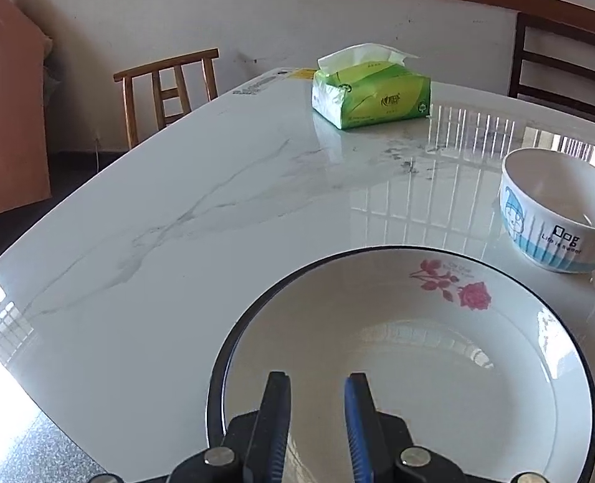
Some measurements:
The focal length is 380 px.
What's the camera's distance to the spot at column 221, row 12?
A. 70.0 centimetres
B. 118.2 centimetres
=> B
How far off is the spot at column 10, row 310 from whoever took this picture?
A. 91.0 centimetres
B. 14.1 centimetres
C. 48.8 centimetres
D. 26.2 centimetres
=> D
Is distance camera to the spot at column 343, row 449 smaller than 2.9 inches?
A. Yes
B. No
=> B
